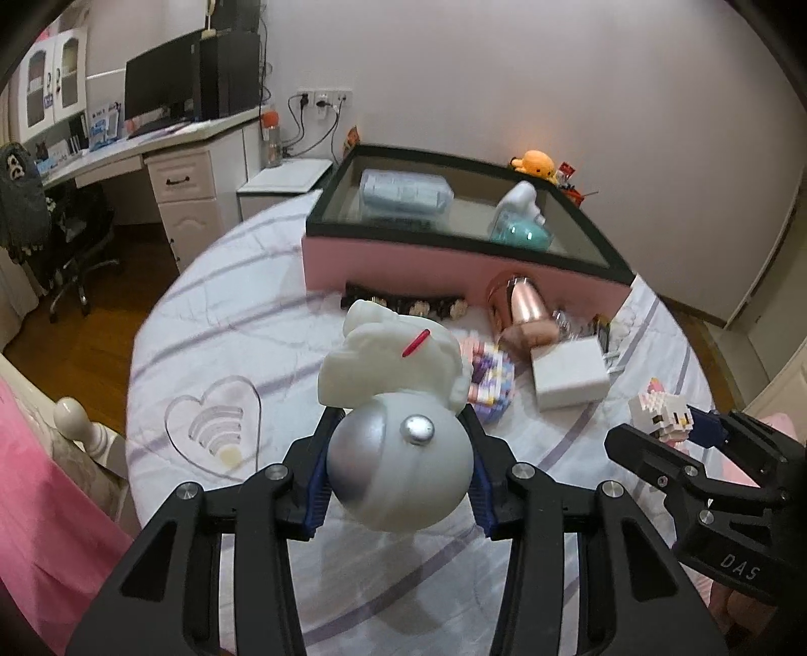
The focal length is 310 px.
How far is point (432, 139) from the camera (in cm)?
118.3
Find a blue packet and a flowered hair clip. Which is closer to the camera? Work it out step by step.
Blue packet: pixel (404, 192), depth ≈ 27.3 cm
Flowered hair clip: pixel (404, 303), depth ≈ 22.0 cm
Comparison: 22.0 < 27.3
Closer: flowered hair clip
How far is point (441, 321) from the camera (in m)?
0.226
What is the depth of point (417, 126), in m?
1.143
